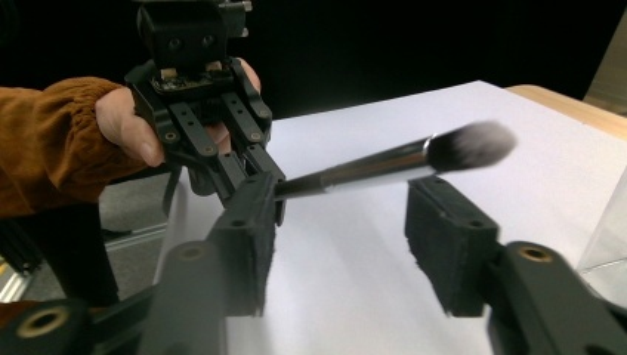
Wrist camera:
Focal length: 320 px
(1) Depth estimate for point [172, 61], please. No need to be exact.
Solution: Its depth is about 19 cm.
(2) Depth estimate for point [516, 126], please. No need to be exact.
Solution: Its depth is about 40 cm.
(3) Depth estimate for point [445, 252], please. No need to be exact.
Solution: Its depth is about 7 cm.
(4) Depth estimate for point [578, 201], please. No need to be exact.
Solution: Its depth is about 28 cm.
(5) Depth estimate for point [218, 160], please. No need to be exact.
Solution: Its depth is about 16 cm.
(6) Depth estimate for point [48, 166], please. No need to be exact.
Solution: Its depth is about 26 cm.
